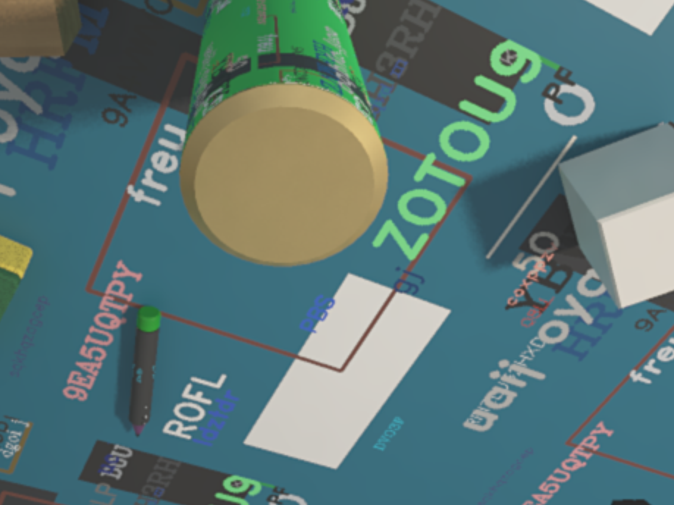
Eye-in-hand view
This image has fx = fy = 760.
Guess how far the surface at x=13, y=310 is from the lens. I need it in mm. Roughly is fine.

370 mm.

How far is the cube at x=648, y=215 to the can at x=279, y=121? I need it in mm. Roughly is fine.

189 mm.

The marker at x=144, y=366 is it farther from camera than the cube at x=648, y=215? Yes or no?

Yes.

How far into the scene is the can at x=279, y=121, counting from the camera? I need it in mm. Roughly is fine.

180 mm.

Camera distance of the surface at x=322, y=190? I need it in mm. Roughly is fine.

192 mm.

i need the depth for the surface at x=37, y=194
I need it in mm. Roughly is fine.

335 mm.

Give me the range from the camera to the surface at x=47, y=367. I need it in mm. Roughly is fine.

392 mm.

